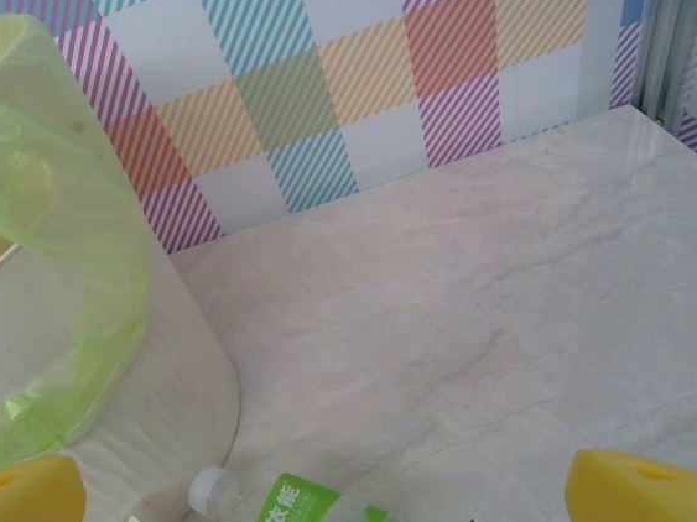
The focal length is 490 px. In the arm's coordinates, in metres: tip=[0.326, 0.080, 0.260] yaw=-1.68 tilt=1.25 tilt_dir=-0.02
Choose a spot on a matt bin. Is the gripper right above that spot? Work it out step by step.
Matt bin: at (187, 395)
Spot straight below the gripper: below the image
Error right in the image ≈ -0.142 m
Error up in the image ≈ 0.145 m
Image right, in the arm's axes = (cos(yaw), sin(yaw)) = (cos(-1.68), sin(-1.68)) = (-0.109, -0.994)
Image up, in the arm's axes = (-sin(yaw), cos(yaw)) = (0.994, -0.109)
Move = error right * image right + error up * image up = -0.142 * (-0.109, -0.994) + 0.145 * (0.994, -0.109) = (0.160, 0.125) m
Target = tip + move = (0.326, 0.080) + (0.160, 0.125) = (0.486, 0.205) m
Distance to move = sqrt(0.160^2 + 0.125^2) = 0.203 m
Lined up (within 0.02 m)? 0.203 >= 0.02, so no
